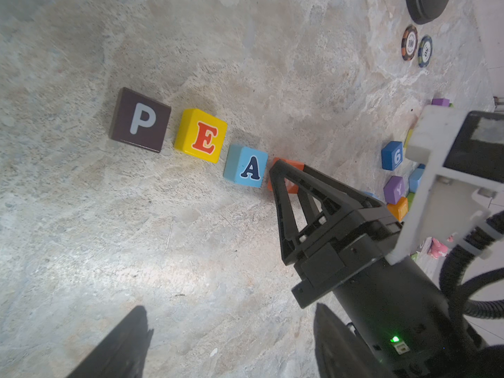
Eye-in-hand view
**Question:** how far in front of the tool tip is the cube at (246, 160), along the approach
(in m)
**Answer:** 0.110 m.

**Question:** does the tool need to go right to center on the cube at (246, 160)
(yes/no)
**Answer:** Yes

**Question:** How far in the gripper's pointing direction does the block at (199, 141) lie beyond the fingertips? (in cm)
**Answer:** 9.0 cm from the fingertips.

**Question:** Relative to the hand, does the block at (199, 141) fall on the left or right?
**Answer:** Should be left.

